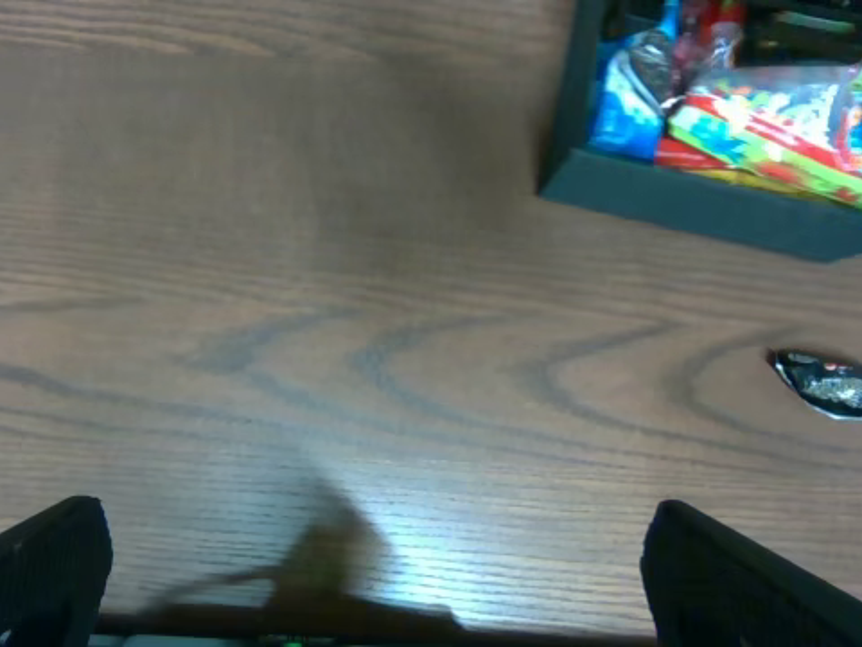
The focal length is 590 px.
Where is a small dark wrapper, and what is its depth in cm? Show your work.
Position in the image: (835, 385)
Opposite edges: (832, 418), (846, 362)
Apparent size = sqrt((846 - 832)**2 + (418 - 362)**2) = 58 px
Physical size ~ 3.7 cm
Distance = focal length * physical size / apparent size = 590 * 3.7 / 58 = 37.6 cm
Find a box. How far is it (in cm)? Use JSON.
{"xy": [604, 182], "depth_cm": 35.2}
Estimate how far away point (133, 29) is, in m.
0.417
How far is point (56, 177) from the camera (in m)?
0.403
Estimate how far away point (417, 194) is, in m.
0.401
